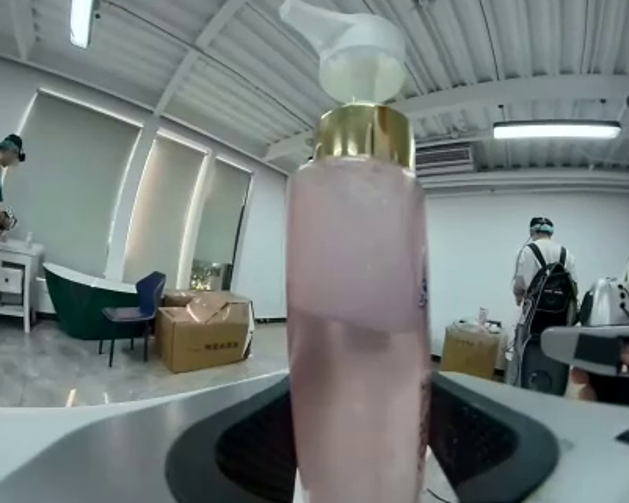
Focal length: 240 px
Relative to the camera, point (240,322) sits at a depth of 2.44 m.
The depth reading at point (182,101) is 2.86 m.
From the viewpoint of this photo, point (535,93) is 1.23 m away.
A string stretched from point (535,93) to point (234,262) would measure 4.58 m.
